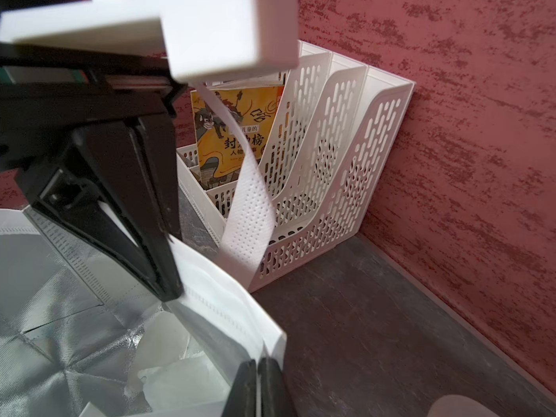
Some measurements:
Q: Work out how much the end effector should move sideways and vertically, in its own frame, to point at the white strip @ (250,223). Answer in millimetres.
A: 3 mm to the left, then 28 mm up
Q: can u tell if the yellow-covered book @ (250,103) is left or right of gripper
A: Left
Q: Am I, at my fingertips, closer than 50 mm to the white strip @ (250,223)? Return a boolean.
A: False
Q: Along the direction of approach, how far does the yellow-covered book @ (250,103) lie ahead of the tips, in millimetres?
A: 421 mm
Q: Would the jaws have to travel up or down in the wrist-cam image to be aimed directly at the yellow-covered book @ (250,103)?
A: Up
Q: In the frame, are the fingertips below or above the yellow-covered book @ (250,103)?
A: Below
